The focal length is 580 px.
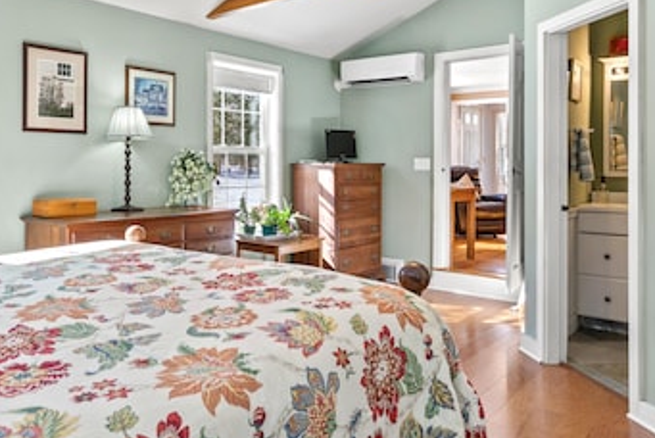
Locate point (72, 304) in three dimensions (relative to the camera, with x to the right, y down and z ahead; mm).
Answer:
(-651, 217, 1412)

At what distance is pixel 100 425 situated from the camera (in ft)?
2.69

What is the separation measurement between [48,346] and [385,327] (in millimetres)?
767

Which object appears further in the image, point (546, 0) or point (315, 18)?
point (315, 18)

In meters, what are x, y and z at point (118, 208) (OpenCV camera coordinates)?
(-1.45, -0.07, 3.83)

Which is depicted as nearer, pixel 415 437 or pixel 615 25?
pixel 415 437

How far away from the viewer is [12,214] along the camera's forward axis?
3195mm

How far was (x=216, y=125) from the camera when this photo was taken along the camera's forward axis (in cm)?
484

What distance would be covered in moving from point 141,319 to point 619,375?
3.10 m

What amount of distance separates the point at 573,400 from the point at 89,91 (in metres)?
3.29

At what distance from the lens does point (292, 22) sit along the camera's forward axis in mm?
4971

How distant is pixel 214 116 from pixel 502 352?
9.09 ft

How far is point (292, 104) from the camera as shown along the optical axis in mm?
5589

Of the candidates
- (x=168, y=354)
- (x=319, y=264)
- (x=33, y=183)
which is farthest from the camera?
(x=319, y=264)

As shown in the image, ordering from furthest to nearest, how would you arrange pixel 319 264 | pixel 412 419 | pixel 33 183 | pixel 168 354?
pixel 319 264, pixel 33 183, pixel 412 419, pixel 168 354

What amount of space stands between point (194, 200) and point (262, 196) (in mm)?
1242

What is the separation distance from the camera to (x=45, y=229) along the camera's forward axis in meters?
3.08

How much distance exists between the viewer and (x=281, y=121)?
213 inches

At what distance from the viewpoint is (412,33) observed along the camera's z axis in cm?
568

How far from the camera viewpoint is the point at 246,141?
5.22 meters

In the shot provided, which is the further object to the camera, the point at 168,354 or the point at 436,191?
the point at 436,191

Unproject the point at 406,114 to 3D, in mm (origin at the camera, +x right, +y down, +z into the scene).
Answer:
(726, -1032, 5775)

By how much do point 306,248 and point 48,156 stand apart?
1987 mm
